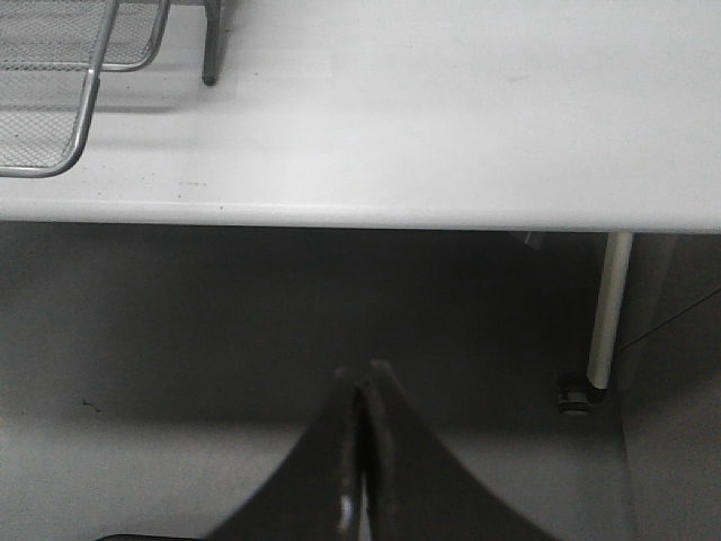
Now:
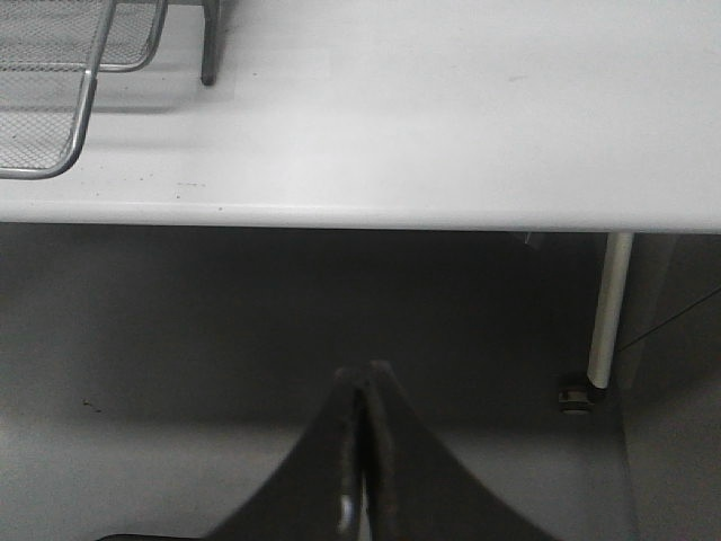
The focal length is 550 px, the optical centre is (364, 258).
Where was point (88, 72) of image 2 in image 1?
[91, 72]
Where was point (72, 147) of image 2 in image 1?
[75, 146]
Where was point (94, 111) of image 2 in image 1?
[96, 110]
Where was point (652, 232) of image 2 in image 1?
[652, 232]
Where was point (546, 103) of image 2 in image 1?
[547, 103]
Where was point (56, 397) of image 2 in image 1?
[56, 396]
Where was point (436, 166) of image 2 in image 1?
[437, 166]
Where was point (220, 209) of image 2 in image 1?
[221, 208]
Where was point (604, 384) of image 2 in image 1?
[603, 385]
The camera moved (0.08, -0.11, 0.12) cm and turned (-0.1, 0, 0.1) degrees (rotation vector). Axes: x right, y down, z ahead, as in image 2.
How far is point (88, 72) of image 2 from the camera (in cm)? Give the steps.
Match in image 1: (91, 72)
Lens distortion: small
With the camera's turn undone = (91, 72) rotated by (0.1, 0, -0.1) degrees = (91, 71)
Disparity in x = 91 - 88 = 3 px, too small to triangulate
Estimated depth: about 29.2 cm
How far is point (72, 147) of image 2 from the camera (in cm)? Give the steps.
Match in image 1: (75, 146)
Lens distortion: small
With the camera's turn undone = (75, 146) rotated by (0.1, 0, -0.1) degrees = (75, 146)
Disparity in x = 75 - 72 = 3 px, too small to triangulate
Estimated depth: about 29.1 cm
